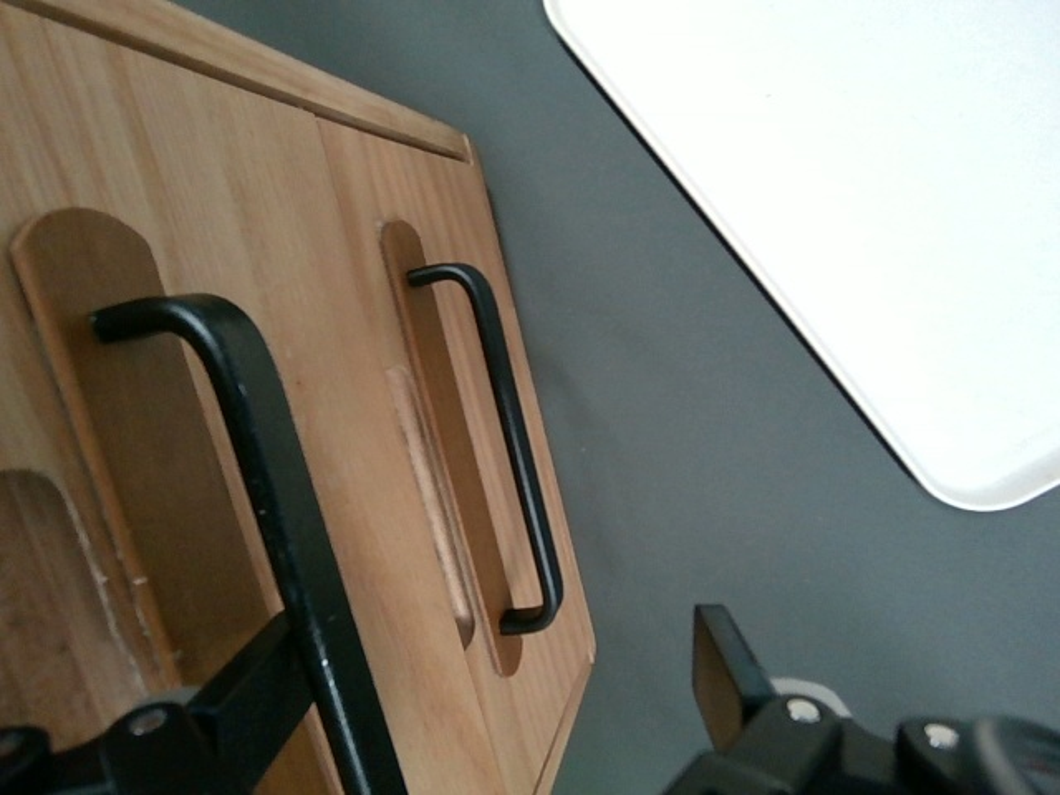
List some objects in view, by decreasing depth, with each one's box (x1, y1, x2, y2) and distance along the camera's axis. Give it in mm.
1. white tray: [545, 0, 1060, 510]; 324 mm
2. wooden cabinet: [0, 0, 595, 793]; 129 mm

